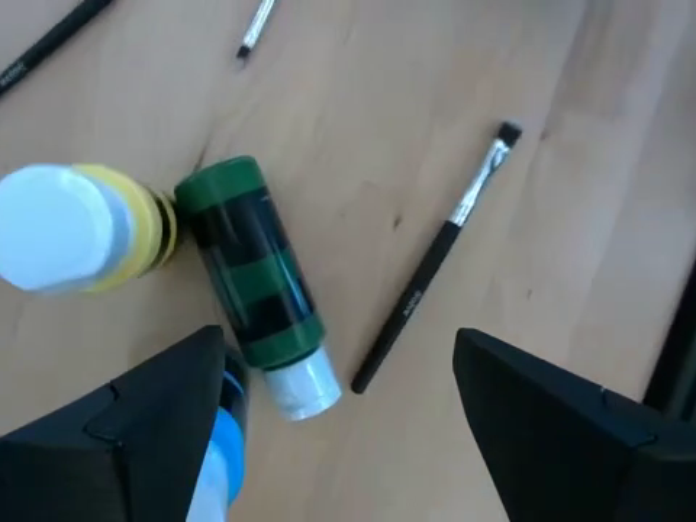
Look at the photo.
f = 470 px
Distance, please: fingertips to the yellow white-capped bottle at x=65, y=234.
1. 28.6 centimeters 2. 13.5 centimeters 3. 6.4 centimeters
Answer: 3
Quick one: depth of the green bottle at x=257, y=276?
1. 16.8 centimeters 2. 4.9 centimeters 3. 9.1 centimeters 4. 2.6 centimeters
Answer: 1
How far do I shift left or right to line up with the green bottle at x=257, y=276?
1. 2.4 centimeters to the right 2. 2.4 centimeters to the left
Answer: 2
